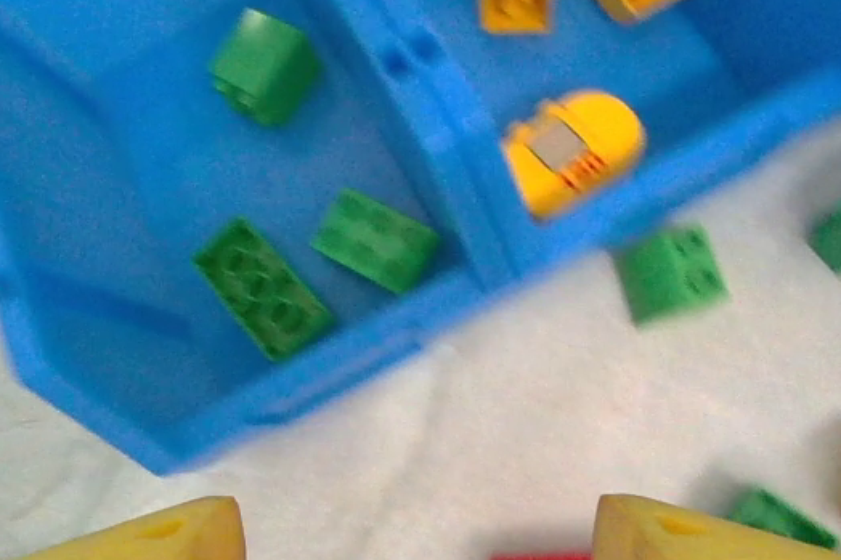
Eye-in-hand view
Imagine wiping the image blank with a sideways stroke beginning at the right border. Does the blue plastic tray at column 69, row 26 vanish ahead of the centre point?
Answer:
no
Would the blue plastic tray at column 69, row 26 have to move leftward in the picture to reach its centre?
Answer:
no
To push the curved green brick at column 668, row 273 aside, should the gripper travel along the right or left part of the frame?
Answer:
right
